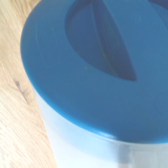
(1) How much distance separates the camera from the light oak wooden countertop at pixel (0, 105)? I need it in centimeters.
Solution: ~36.9 centimeters
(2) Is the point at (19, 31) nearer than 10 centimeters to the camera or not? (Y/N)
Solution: N
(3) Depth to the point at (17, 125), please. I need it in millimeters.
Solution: ~403 millimeters
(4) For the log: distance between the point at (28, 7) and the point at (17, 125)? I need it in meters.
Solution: ~0.216 meters
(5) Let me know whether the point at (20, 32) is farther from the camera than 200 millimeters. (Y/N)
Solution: Y
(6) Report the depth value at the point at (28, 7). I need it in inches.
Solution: ~12.0 inches
